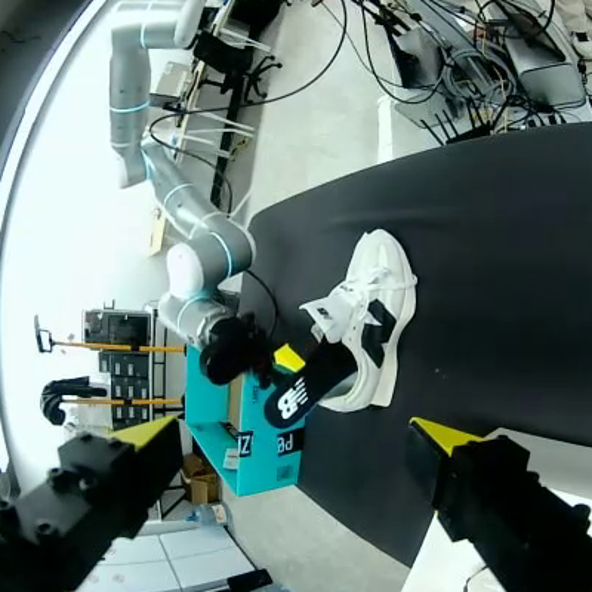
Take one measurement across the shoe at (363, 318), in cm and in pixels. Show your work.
Physical size ~ 24.3 cm
Edges: (351, 257), (381, 405)
Size in pixels = sqrt((381 - 351)**2 + (405 - 257)**2) = 151 px
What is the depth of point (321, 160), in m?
1.898
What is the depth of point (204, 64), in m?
2.351
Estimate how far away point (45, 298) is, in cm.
246.7
